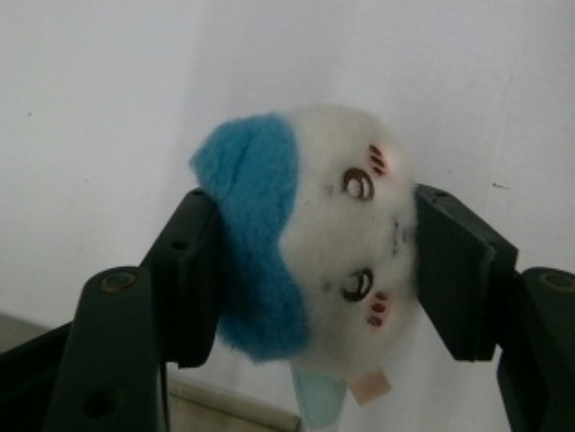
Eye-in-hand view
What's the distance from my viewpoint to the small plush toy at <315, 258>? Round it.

7 centimeters

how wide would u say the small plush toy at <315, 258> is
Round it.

4 centimeters

